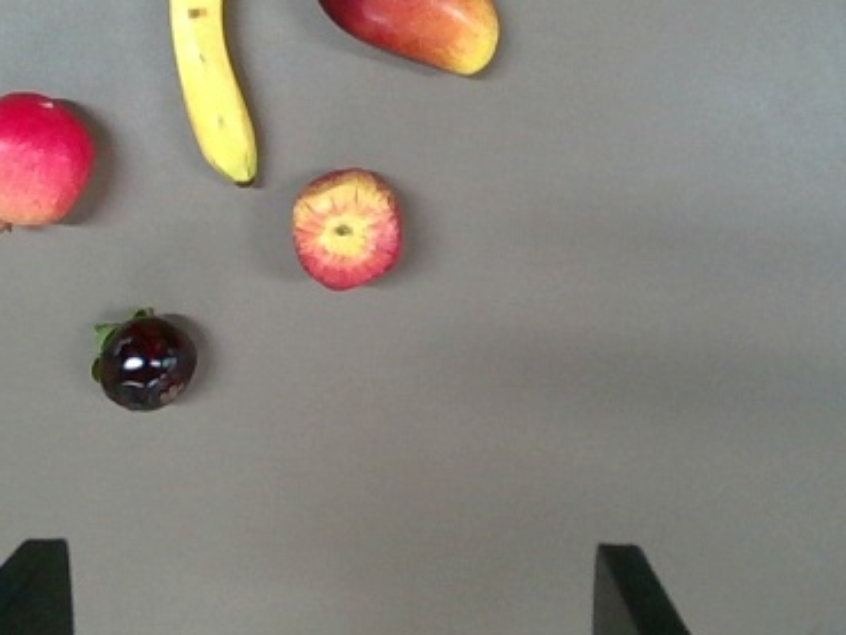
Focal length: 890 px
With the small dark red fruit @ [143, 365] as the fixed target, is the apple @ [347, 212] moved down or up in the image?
down
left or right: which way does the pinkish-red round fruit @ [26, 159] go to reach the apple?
right
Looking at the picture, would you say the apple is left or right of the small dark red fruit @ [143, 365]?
right
